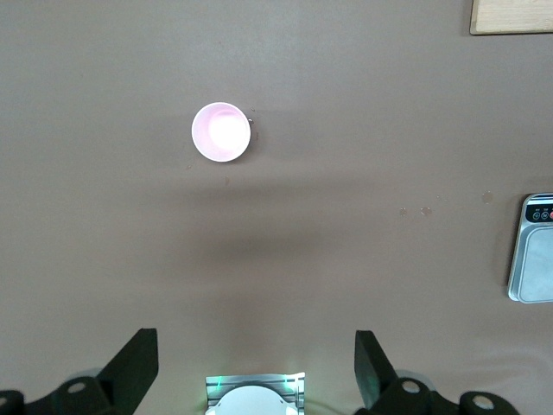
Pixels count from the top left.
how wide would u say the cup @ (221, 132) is My estimate is 7.7 cm.
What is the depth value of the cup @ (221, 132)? Maybe 46.9 cm.
